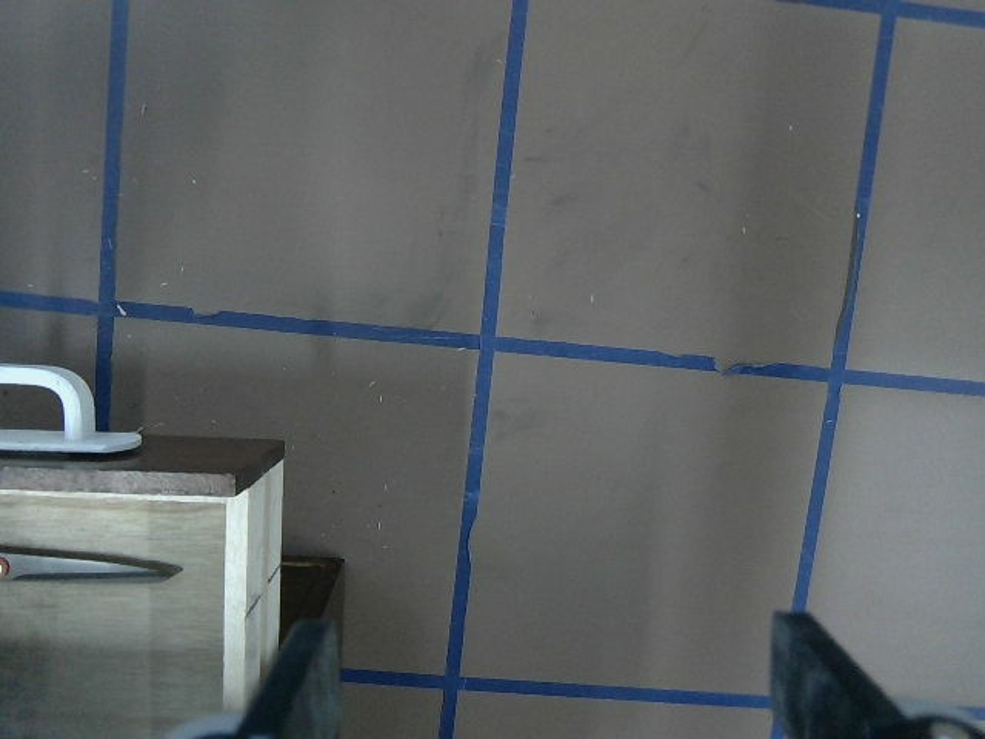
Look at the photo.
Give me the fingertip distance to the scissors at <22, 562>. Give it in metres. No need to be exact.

0.31 metres

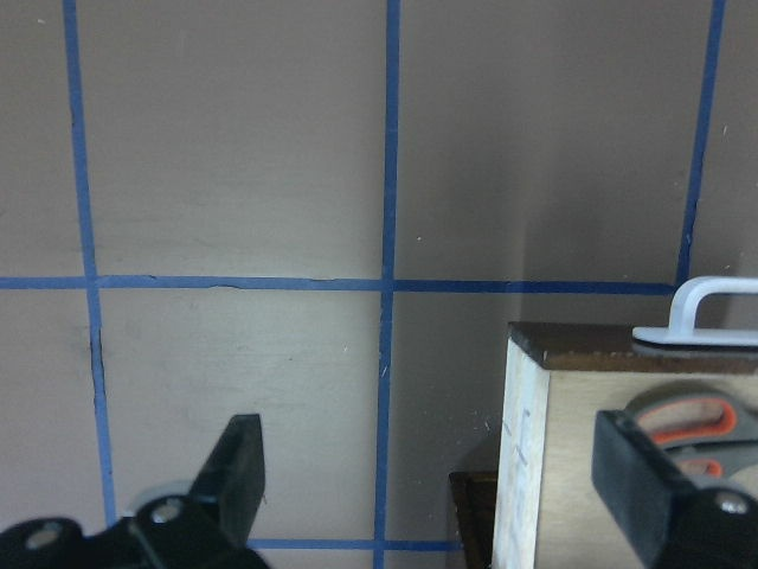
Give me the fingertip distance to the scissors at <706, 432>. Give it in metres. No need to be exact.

0.26 metres

